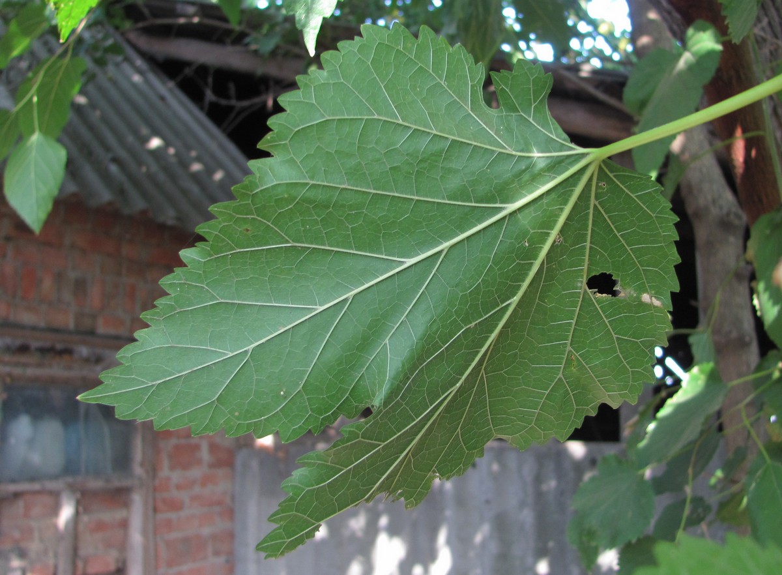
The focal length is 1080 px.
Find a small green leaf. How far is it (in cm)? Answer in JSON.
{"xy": [670, 87], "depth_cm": 66.6}
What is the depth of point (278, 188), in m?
0.494
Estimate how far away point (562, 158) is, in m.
0.515
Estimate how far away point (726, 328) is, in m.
0.879
